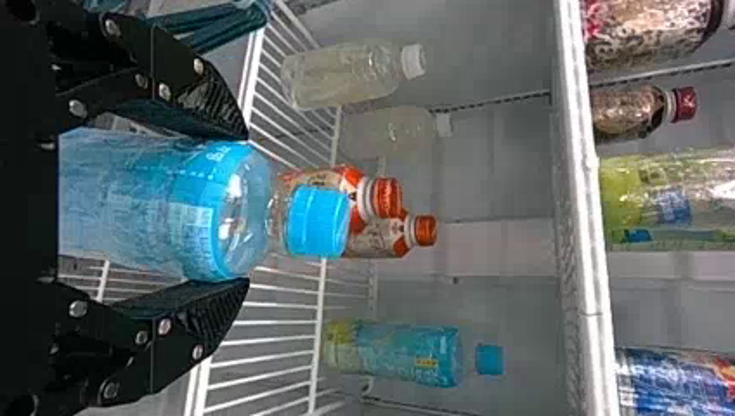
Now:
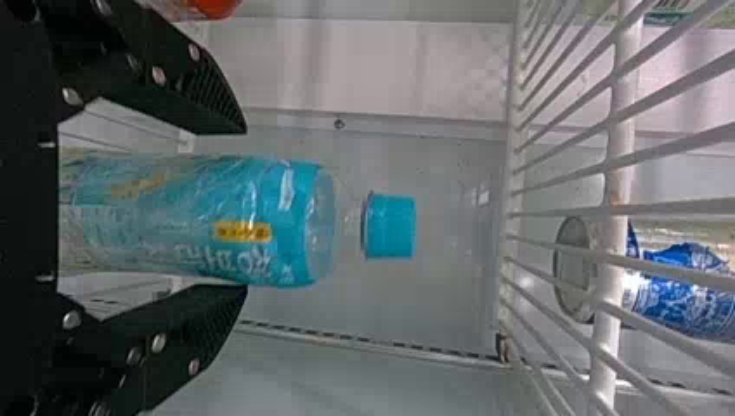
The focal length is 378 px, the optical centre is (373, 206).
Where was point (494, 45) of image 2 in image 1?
[545, 232]
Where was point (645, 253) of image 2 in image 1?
hidden
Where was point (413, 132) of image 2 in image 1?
[503, 284]
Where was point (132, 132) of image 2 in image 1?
[351, 297]
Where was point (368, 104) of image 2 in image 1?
[474, 270]
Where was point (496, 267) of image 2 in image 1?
[567, 369]
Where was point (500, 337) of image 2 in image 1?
out of view
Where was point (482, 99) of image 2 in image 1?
[542, 264]
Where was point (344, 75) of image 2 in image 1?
[458, 254]
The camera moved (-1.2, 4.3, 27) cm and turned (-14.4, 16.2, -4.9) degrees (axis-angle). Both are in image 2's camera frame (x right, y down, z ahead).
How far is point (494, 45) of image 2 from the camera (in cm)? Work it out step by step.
In image 1: (545, 232)
Lens distortion: small
Without the rotation = (545, 232) rotated by (14.4, -16.2, 4.9) degrees = (430, 147)
Shift in y = 147 - 45 = 102 px
Pixels from centre = 147 - 206 = -59 px
Depth = (focal length * move down - pixels from centre * move ahead) / shift = (378 * 4.3 - (-59) * 27) / 102 = (1625.4 - (-1593)) / 102 = 3218.4 / 102 = 31.6 cm
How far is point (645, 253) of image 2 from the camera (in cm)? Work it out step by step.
In image 1: hidden, so can't triangulate
Estimated depth ~ 15.0 cm
